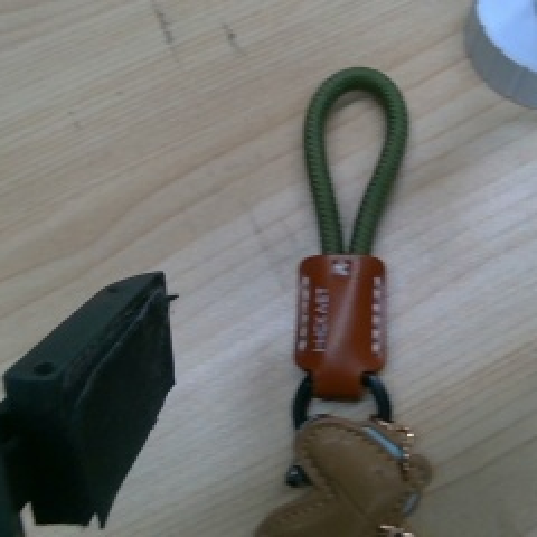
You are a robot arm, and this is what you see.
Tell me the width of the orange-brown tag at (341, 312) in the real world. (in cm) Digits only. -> 2.4
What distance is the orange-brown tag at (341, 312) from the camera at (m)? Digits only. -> 0.137
